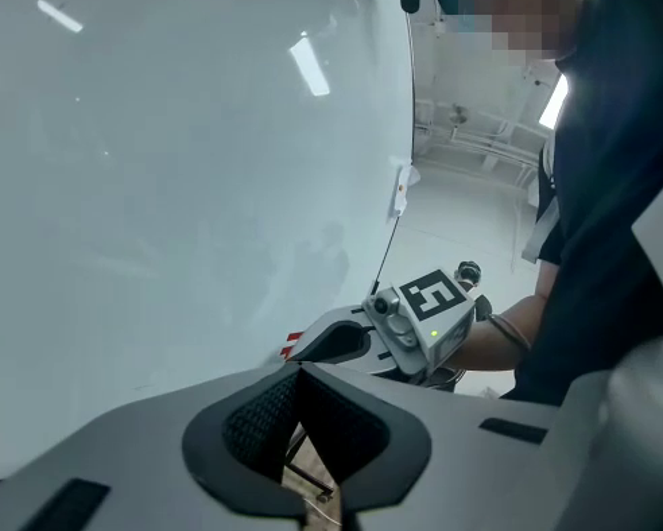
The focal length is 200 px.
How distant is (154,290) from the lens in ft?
0.264

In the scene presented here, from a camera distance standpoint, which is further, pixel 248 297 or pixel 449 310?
pixel 449 310

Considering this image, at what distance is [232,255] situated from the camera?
12.7cm

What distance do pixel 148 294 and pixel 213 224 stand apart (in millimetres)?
53

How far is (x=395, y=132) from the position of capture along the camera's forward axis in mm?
455

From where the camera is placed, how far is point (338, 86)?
171 mm

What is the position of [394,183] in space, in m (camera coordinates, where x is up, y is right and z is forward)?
(0.257, 0.204, 0.623)

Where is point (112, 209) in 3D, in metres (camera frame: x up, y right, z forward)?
(0.023, -0.087, 0.052)

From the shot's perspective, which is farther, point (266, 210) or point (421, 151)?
point (421, 151)

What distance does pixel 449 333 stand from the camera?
174 mm

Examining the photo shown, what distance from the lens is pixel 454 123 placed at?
178.4cm

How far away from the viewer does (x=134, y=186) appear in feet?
0.188

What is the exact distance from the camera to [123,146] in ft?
0.154

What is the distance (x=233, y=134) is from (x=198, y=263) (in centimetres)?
7.9

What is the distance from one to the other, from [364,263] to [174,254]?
0.515m

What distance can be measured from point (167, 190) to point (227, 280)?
74 millimetres

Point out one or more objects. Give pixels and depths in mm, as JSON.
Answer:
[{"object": "whiteboard", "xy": [136, 159], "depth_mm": 54}]

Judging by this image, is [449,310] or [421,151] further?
[421,151]
